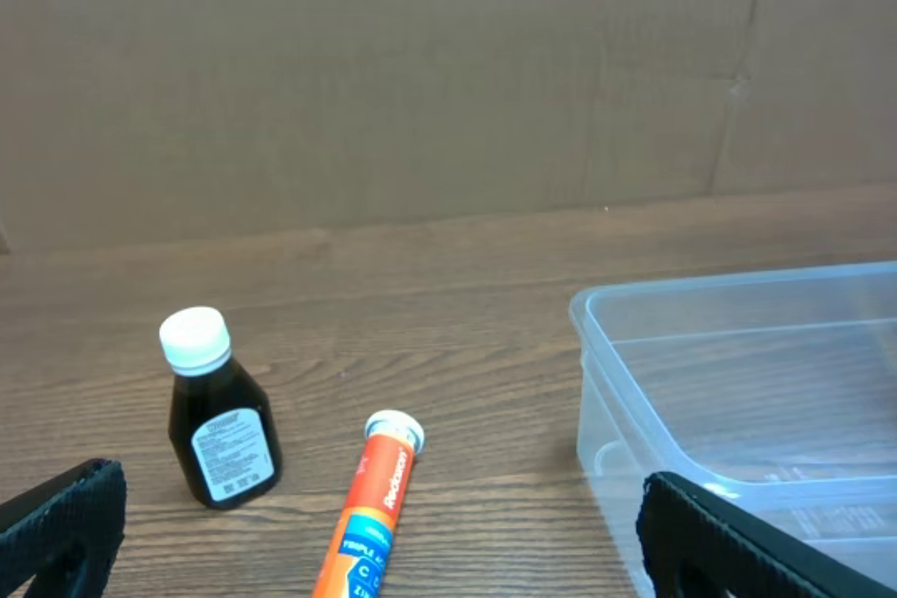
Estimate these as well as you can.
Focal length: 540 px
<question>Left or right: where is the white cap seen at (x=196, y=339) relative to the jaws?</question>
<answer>left</answer>
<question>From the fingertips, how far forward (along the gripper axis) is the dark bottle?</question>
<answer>14.2 centimeters</answer>
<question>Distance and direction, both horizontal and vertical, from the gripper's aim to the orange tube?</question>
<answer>0.7 centimeters to the left, 13.0 centimeters down</answer>
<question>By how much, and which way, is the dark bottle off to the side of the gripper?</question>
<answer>7.8 centimeters to the left</answer>
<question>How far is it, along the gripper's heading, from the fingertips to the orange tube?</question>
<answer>9.7 centimeters</answer>
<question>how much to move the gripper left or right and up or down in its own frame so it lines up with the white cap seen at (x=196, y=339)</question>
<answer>8.5 centimeters to the left, 5.5 centimeters down</answer>
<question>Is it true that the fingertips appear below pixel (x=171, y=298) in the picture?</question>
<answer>yes</answer>
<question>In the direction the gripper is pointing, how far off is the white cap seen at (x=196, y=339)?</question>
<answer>14.7 centimeters</answer>
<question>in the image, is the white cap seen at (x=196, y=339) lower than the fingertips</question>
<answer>no</answer>
